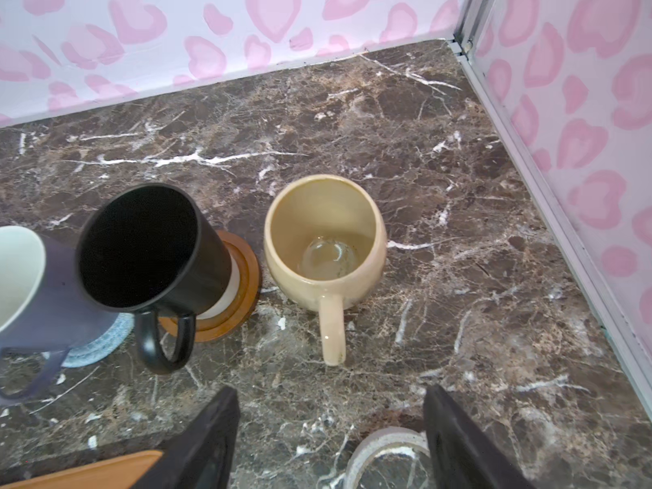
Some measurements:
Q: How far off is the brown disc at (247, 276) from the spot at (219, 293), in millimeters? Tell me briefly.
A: About 46mm.
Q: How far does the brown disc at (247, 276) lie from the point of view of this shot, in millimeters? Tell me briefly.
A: Approximately 282mm.
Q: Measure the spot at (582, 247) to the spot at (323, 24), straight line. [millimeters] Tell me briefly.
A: 443mm or so.
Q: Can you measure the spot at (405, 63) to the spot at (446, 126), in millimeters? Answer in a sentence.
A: My estimate is 121mm.
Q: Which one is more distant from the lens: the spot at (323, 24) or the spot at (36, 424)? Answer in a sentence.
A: My answer is the spot at (323, 24).
